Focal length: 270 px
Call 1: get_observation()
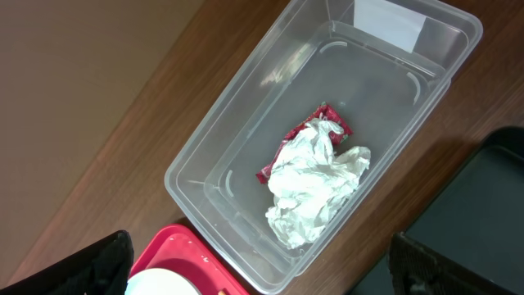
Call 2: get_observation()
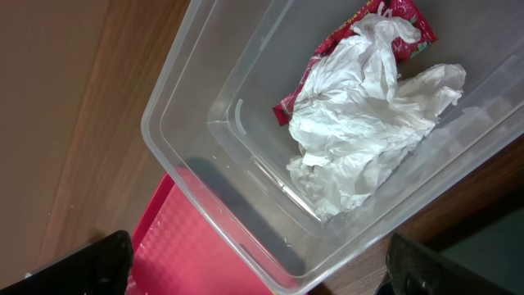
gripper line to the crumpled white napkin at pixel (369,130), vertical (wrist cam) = Up 0.002 m
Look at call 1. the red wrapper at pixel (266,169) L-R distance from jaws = Right 0.009 m
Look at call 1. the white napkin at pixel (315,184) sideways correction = Right 0.064 m
